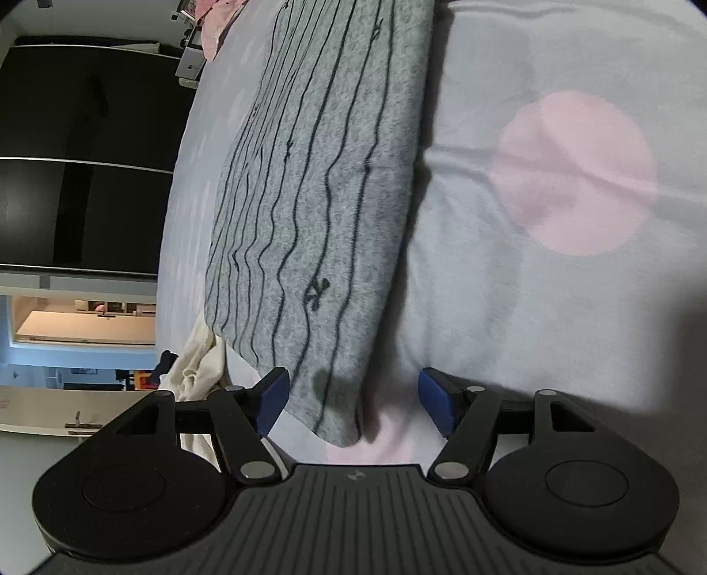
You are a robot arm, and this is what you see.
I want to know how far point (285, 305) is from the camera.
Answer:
20.7 centimeters
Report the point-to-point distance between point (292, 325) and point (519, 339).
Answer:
13.5 centimeters
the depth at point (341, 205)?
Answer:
17.1 centimeters
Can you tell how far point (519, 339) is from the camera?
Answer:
10.4 centimeters
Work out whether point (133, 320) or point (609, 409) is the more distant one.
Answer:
point (133, 320)
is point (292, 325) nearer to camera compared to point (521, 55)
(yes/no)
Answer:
no
